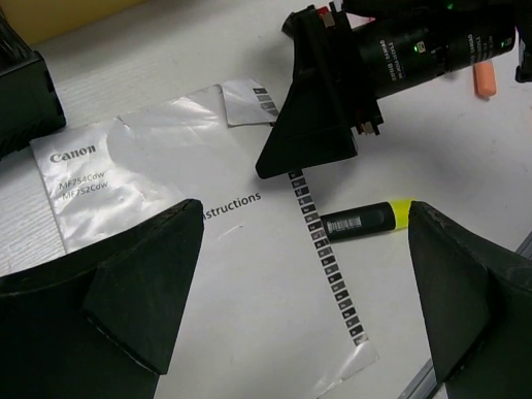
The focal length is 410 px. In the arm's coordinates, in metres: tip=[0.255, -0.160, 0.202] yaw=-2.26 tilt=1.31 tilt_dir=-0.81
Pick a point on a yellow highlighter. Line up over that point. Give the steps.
Yellow highlighter: pixel (384, 217)
Going straight down, the gripper lands at: (210, 274)
Error right in the image ≈ 0.149 m
Error up in the image ≈ 0.059 m
Image right, in the arm's axes = (cos(yaw), sin(yaw)) = (cos(-2.26), sin(-2.26)) = (-0.636, -0.772)
Image up, in the arm's axes = (-sin(yaw), cos(yaw)) = (0.772, -0.636)
Move = error right × image right + error up × image up = 0.149 × (-0.636, -0.772) + 0.059 × (0.772, -0.636) = (-0.049, -0.153) m
Target = tip + move = (0.255, -0.160) + (-0.049, -0.153) = (0.206, -0.313) m
Distance to move = √((-0.049)² + (-0.153)²) = 0.161 m
Lined up already (within 0.02 m)? 0.161 ≥ 0.02, so no
